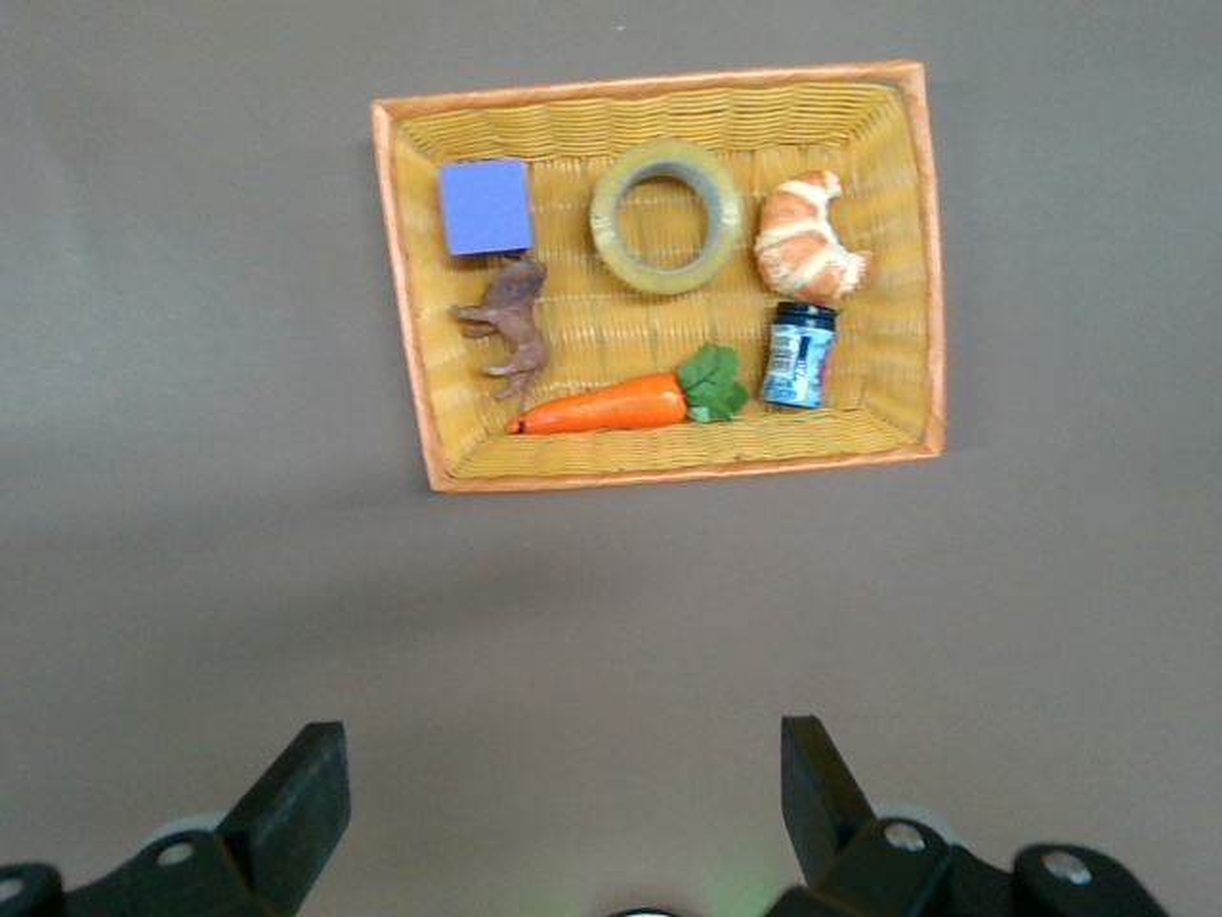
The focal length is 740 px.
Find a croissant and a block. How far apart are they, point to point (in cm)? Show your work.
Croissant: pixel (804, 262), depth ≈ 55.1 cm
Block: pixel (485, 205), depth ≈ 51.7 cm
Offset across the image ≈ 23.4 cm
Depth offset = 55.1 - 51.7 = 3.4 cm
Distance = √(offset across the image² + depth offset²) = √(23.4² + 3.4²) = 23.6 cm
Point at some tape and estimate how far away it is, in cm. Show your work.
Location: (663, 157)
Opposite edges: (612, 270), (719, 164)
Size in the image = √((719 - 612)² + (270 - 164)²) = 151 px
True size ≈ 10.9 cm
Depth = focal length × true size / size in the image = 740 × 10.9 / 151 = 53.4 cm
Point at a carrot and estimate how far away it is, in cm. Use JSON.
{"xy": [701, 392], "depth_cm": 57.7}
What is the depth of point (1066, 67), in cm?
57.5
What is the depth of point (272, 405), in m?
0.608
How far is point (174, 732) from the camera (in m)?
0.650
